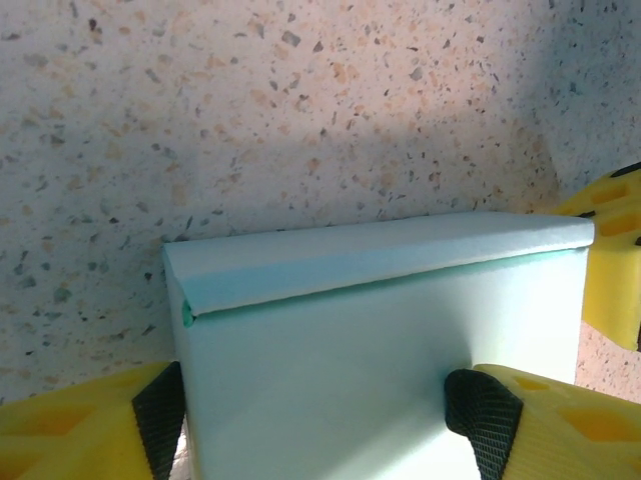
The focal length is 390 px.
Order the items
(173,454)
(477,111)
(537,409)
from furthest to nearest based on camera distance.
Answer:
(477,111) > (173,454) > (537,409)

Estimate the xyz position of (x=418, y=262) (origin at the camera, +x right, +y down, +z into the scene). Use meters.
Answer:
(0.020, 0.005, 0.079)

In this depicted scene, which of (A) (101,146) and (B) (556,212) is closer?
(A) (101,146)

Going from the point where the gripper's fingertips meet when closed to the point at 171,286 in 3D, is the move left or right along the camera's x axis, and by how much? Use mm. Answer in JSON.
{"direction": "left", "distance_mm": 31}

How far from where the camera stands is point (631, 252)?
99mm

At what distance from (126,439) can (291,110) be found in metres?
0.082

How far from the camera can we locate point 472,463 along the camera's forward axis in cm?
10.1

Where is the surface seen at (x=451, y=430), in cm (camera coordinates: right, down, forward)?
(3.1, 4.5, 9.2)

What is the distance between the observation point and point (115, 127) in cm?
8.8

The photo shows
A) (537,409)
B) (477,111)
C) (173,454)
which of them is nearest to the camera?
(537,409)

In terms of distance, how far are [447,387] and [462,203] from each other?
0.219 feet

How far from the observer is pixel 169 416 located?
0.276 ft

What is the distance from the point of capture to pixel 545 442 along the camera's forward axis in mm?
61

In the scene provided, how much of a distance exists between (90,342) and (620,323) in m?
0.142

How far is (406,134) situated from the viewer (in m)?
0.119

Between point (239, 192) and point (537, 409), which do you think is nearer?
point (537, 409)

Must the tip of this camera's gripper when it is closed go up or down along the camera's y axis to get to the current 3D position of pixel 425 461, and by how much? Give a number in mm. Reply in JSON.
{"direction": "down", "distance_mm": 19}

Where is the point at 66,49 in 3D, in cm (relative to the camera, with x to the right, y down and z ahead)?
(-5.4, -4.0, 8.1)

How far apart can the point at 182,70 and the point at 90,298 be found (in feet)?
0.191

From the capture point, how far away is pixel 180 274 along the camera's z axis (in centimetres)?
6.4

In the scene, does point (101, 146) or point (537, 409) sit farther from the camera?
point (101, 146)

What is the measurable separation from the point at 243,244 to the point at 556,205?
0.129 meters

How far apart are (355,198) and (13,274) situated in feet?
0.282

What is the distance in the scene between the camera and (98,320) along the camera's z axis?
93 mm

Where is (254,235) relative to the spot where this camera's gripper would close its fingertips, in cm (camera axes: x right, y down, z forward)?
(-1.8, -3.5, 0.9)

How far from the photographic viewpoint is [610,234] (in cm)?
11.1

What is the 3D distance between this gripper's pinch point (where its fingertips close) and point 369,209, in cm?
5.2
